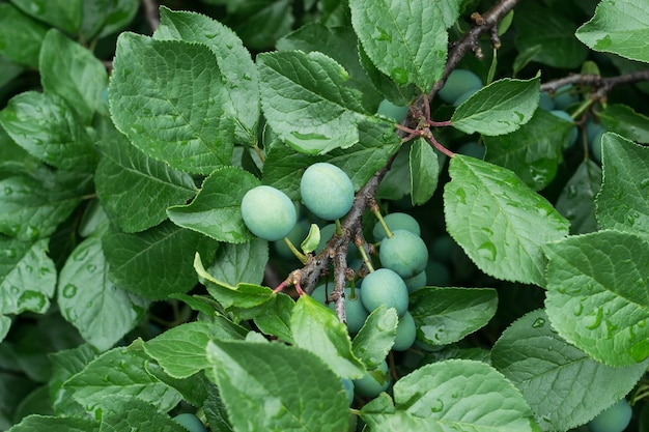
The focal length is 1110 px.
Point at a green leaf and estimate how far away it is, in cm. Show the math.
Position in the image: (172, 103)
Edge pixels: (120, 34), (220, 166)
Span in the image = sqrt((220 - 120)^2 + (166 - 34)^2) = 166 px
Real span ≈ 6.9 cm
Depth = focal length * real span / span in the image = 1110 * 6.9 / 166 = 46.1 cm
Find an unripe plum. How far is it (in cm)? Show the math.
Position in the image: (327, 191)
Edge pixels: (310, 166), (342, 216)
Span in the image = sqrt((342 - 310)^2 + (216 - 166)^2) = 59 px
Real span ≈ 2.3 cm
Depth = focal length * real span / span in the image = 1110 * 2.3 / 59 = 43.3 cm
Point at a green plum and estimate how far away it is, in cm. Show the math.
Position in the image: (269, 212)
Edge pixels: (247, 192), (288, 232)
Span in the image = sqrt((288 - 247)^2 + (232 - 192)^2) = 57 px
Real span ≈ 2.3 cm
Depth = focal length * real span / span in the image = 1110 * 2.3 / 57 = 44.8 cm
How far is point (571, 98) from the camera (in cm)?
59.7
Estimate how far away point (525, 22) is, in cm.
60.4
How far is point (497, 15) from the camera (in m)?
0.525
